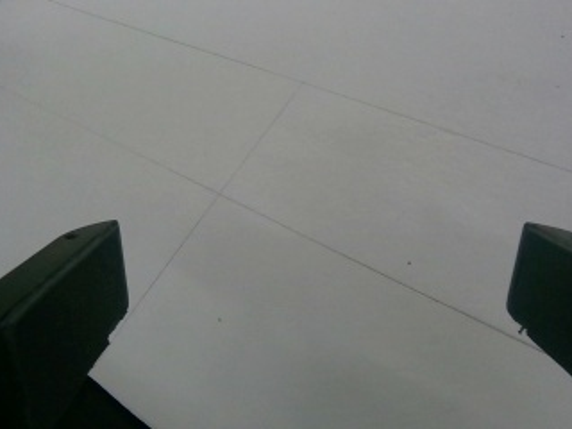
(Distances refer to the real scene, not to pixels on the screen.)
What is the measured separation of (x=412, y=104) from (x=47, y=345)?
0.220 metres

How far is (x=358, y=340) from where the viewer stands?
0.568 feet

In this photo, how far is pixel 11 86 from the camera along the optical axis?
11.22 inches

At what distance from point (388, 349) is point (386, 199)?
0.075 metres

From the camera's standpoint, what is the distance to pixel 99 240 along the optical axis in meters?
0.081

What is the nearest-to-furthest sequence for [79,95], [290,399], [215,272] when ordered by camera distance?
[290,399] < [215,272] < [79,95]

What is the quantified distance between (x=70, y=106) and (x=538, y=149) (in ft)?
0.960

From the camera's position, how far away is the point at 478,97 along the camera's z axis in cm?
22.6

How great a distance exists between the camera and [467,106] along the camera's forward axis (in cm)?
22.4

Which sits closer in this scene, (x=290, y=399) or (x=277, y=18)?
(x=290, y=399)

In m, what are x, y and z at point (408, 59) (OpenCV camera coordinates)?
(0.078, -0.098, 0.247)

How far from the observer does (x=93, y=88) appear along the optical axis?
0.272 m

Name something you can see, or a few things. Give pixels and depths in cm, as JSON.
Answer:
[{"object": "white table", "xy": [349, 134], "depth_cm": 22.5}]

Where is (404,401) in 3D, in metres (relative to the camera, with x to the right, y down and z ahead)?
(0.049, 0.077, 0.160)

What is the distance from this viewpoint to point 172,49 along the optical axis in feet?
0.921

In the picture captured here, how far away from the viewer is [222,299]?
0.190m

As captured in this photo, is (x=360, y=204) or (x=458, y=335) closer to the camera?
(x=458, y=335)

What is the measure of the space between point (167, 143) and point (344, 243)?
0.415 ft
